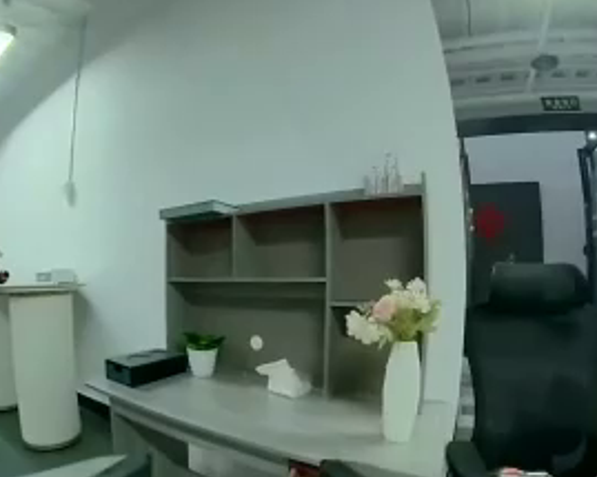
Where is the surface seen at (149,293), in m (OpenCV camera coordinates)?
(-0.638, 0.229, 1.336)

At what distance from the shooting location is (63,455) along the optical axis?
0.992 metres

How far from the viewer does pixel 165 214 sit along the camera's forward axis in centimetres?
109.0

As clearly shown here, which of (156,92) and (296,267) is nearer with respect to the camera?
(296,267)

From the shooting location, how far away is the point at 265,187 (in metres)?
1.142

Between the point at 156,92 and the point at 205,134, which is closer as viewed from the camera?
the point at 205,134

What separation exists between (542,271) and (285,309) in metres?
0.855

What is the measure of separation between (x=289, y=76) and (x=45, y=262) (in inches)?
72.58

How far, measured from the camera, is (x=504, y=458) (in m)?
0.857

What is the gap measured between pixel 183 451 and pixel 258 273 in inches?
29.94

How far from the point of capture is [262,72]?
119.3 cm

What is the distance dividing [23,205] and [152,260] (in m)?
1.586

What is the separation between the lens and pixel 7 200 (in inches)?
84.82

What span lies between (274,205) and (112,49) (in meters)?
1.530

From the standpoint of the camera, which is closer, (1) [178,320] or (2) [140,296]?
(1) [178,320]

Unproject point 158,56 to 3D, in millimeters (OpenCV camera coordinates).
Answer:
(-626, -893, 1456)

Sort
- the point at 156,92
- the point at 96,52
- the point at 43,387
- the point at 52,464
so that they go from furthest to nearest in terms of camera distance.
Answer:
1. the point at 96,52
2. the point at 156,92
3. the point at 43,387
4. the point at 52,464

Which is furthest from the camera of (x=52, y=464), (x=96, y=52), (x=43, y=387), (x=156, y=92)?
(x=96, y=52)

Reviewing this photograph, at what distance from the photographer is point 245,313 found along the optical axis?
44.14 inches

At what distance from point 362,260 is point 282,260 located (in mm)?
256

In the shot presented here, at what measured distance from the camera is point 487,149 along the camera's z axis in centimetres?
354.6

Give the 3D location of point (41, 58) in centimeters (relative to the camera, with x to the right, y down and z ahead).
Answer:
(-193.2, -153.0, 208.6)

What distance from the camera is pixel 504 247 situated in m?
3.744
